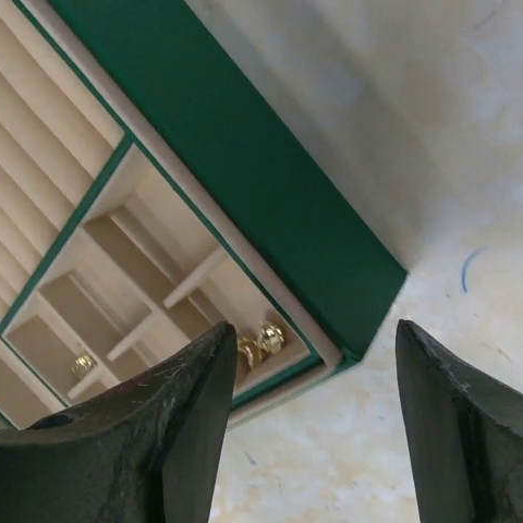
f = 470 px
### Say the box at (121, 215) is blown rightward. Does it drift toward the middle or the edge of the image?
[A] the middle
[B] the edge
[A]

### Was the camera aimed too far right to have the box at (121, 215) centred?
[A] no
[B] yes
[B]

